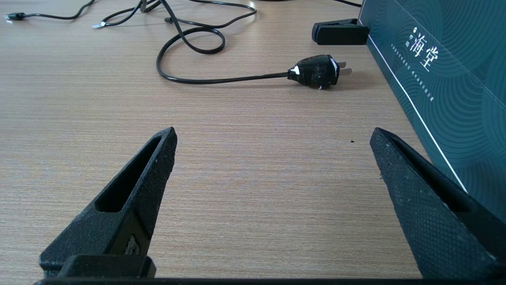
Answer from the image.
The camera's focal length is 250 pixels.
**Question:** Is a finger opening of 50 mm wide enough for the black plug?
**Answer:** yes

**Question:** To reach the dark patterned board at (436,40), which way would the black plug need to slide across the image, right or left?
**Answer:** right

